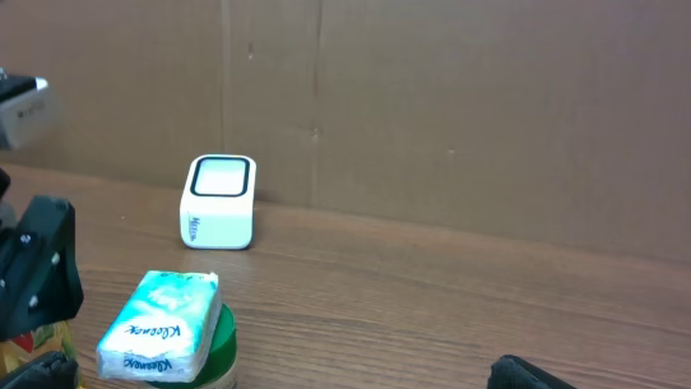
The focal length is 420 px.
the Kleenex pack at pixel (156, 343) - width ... 2.2 inches
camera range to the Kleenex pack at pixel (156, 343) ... 8.3 inches
